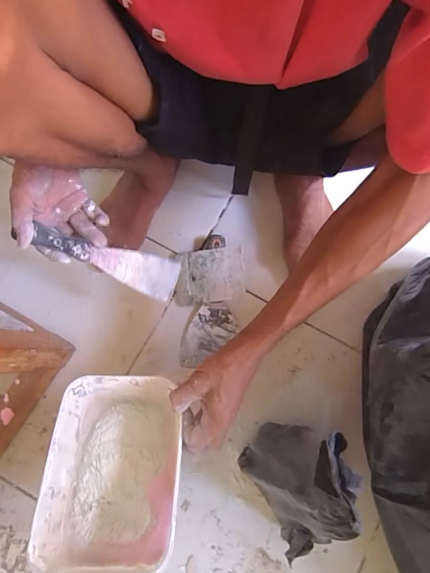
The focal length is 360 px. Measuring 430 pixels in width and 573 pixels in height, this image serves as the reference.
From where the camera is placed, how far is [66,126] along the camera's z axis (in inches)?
9.58

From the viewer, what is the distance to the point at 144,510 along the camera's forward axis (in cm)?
40.0

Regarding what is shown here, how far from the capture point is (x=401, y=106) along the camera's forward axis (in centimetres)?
25.6

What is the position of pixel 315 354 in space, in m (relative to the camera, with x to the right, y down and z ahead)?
(0.148, 0.104, 0.546)

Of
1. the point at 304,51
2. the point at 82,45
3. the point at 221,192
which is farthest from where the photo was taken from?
the point at 221,192

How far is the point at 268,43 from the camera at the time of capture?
26.4 centimetres

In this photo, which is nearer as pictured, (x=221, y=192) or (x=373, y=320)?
(x=373, y=320)

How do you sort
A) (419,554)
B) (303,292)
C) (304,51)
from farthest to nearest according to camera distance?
1. (419,554)
2. (303,292)
3. (304,51)

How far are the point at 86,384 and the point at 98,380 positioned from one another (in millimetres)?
22

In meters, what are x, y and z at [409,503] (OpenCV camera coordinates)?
(0.202, 0.228, 0.381)

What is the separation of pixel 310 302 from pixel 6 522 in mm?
499

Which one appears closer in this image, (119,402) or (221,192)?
(119,402)

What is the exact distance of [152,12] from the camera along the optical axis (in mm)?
253

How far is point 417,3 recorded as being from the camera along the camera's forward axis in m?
0.205

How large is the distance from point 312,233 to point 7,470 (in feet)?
1.808

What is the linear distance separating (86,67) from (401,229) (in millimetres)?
264

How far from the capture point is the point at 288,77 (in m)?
0.297

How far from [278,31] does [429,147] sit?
0.130m

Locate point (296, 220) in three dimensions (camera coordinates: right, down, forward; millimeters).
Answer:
(117, -94, 535)

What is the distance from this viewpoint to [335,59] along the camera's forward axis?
261 millimetres

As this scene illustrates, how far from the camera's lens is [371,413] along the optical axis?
0.440 metres

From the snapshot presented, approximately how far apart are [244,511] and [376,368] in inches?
10.44

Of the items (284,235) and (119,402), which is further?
(284,235)
